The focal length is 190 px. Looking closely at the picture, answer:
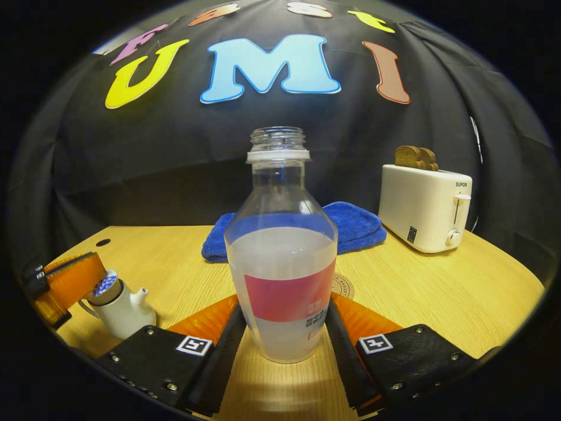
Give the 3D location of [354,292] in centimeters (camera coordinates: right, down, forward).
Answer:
(9.3, 11.6, 19.9)

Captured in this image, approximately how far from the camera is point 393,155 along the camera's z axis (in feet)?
1.382

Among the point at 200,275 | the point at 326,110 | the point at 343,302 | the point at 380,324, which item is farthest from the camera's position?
the point at 326,110

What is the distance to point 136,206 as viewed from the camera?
1.438 feet

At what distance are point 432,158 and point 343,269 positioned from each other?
30.0 cm

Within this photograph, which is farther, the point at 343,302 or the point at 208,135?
the point at 208,135

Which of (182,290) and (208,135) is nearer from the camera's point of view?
(182,290)

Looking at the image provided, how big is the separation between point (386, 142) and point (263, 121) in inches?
12.87

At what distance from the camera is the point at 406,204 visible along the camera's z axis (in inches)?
11.49

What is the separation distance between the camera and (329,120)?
1.276 feet

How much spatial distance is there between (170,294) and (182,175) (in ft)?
1.086

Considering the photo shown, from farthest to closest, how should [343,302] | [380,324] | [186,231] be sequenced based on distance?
[186,231] → [343,302] → [380,324]

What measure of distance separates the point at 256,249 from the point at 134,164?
0.542 metres

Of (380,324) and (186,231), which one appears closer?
(380,324)

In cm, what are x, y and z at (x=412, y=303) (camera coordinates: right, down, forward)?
(16.2, 12.7, 15.5)

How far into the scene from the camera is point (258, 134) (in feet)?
0.296

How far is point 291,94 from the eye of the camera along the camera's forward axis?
0.364 meters

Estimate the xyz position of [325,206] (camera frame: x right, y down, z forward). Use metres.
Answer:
(0.111, -0.013, 0.450)

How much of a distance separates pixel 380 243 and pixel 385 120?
37.4 centimetres

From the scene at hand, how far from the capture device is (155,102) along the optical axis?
0.337m

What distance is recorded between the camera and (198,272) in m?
0.259

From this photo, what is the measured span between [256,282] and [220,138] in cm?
40.8

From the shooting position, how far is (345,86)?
359mm
